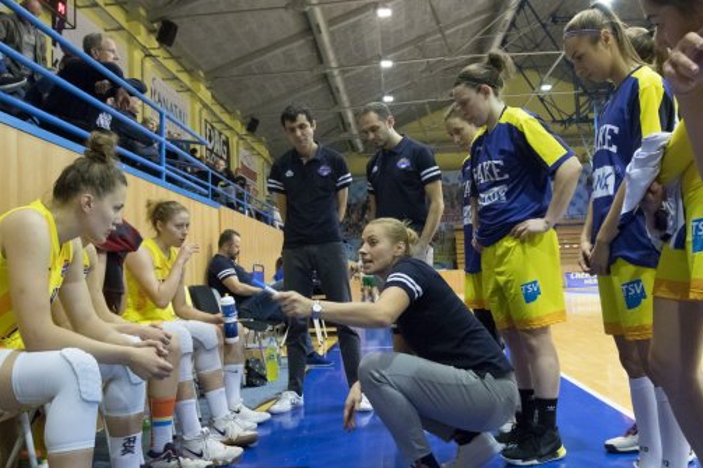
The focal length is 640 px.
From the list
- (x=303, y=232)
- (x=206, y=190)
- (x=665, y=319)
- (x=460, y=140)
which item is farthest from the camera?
(x=206, y=190)

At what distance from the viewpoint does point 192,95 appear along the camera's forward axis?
12.9 metres

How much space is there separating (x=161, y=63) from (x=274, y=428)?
8909 millimetres

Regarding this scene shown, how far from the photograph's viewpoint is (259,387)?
5.14 m

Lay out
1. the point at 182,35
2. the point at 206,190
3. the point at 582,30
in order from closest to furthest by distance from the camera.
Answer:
the point at 582,30
the point at 206,190
the point at 182,35

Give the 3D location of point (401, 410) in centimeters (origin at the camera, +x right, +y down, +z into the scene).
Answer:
(19, 65, 236)

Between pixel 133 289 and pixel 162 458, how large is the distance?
3.20ft

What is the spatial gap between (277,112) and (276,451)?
13902mm

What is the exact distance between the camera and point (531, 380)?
113 inches

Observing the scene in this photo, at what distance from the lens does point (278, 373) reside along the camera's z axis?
5819 mm

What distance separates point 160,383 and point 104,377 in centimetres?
45

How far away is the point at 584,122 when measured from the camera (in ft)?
62.3

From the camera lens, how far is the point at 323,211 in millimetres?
4197

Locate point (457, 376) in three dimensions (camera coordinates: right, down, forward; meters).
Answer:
(0.40, 0.53, 2.40)

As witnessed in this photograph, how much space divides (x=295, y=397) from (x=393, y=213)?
1.35m

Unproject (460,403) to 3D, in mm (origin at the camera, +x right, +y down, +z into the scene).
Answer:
(404, 626, 2366)

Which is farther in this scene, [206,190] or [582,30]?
[206,190]

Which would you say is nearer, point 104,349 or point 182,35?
point 104,349

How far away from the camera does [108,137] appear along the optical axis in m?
2.20

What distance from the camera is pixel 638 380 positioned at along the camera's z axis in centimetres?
231

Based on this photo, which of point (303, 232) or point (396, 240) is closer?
point (396, 240)

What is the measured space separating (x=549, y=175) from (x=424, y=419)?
1.19 meters

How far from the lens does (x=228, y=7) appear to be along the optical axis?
998 centimetres
